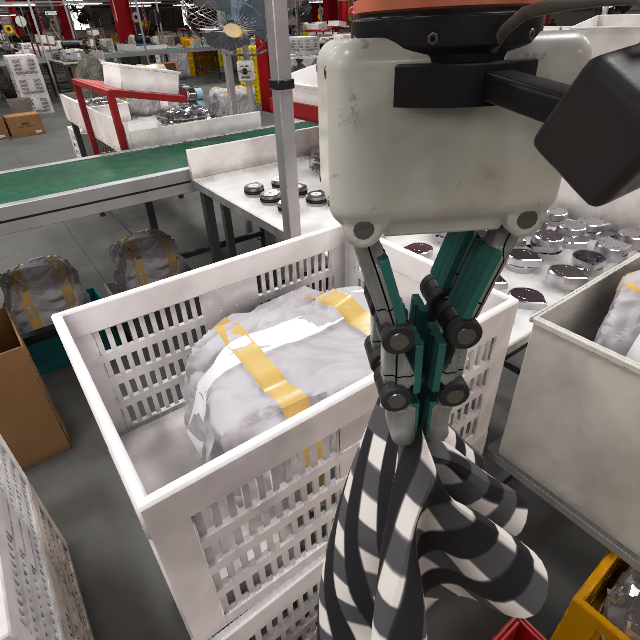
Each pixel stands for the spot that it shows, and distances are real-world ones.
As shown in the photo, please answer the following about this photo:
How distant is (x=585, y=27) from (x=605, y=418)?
273.7 centimetres

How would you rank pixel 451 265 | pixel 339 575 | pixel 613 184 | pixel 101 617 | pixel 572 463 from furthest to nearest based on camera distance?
pixel 101 617 → pixel 572 463 → pixel 339 575 → pixel 451 265 → pixel 613 184

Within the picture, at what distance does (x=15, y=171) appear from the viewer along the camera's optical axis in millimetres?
1847

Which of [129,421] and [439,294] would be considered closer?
[439,294]

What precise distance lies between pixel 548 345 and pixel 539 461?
24.4cm

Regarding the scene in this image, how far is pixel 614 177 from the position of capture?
0.318 feet

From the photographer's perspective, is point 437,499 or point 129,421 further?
point 129,421

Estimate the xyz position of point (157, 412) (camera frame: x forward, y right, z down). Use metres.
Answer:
(0.883, -0.316, 0.180)

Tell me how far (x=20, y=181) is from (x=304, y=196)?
3.641 feet

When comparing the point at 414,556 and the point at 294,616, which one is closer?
the point at 414,556

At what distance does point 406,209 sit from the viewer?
16.2 cm

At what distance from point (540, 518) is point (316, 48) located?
1111.8 centimetres

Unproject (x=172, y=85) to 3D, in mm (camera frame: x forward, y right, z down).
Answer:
(2176, -707, -1124)

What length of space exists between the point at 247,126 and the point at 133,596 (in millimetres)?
2116

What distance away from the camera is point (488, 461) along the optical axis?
1492mm

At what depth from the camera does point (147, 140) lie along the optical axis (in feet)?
6.984

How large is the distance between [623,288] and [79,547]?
1.487 meters

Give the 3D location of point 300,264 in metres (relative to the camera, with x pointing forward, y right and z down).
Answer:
(0.935, -0.040, -0.114)

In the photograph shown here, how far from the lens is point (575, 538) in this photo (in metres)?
1.266

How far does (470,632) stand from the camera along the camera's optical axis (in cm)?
108.4

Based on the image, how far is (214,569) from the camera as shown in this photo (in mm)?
519

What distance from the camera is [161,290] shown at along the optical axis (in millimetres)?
771

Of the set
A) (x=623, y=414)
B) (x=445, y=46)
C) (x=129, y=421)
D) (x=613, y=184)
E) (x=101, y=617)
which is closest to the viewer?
(x=613, y=184)
